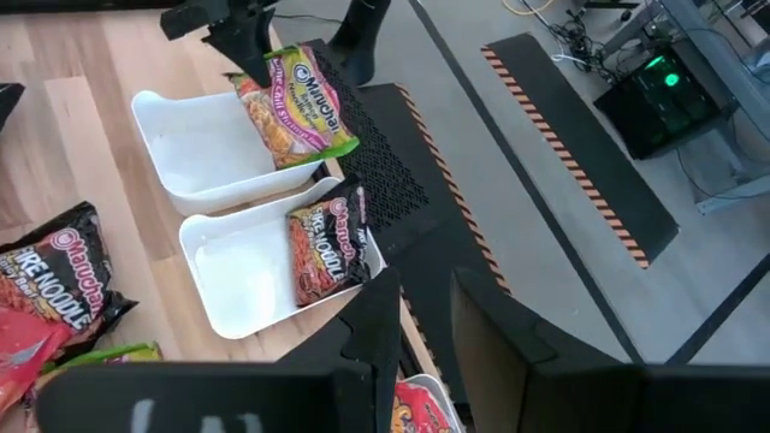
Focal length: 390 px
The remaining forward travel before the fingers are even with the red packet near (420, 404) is 21.0 centimetres.
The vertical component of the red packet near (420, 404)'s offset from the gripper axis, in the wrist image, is 26.5 centimetres down.
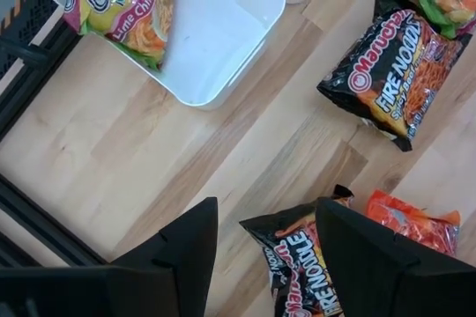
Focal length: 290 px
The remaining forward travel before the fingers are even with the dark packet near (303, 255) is 13.2 centimetres.
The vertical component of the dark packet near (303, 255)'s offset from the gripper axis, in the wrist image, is 12.4 centimetres down.
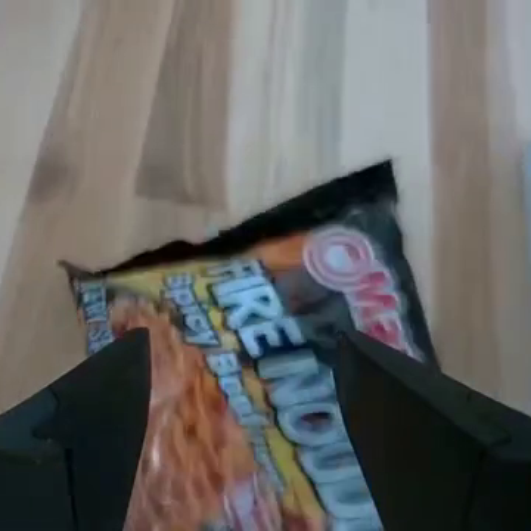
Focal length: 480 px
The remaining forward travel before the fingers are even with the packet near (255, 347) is 3.3 centimetres.
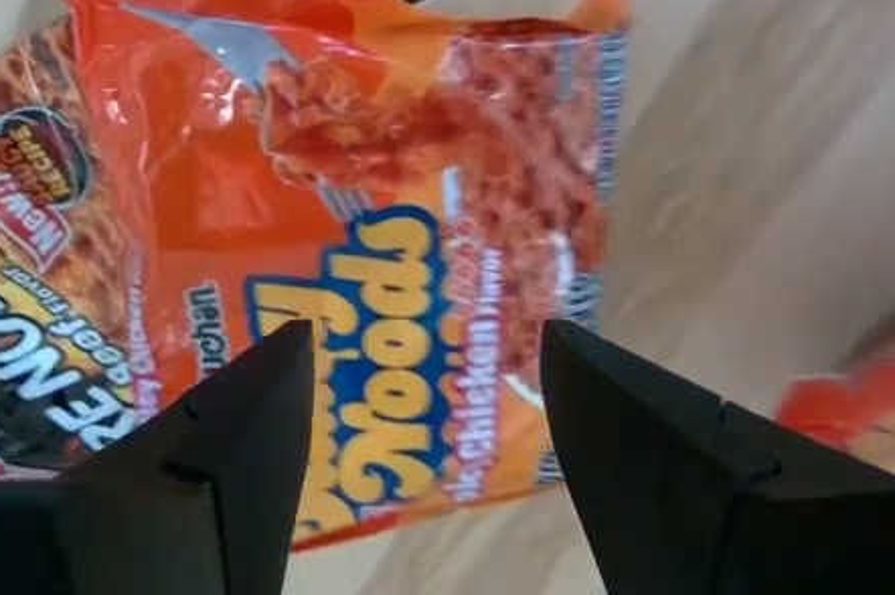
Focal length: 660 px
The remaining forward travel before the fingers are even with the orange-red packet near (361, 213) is 3.5 centimetres.
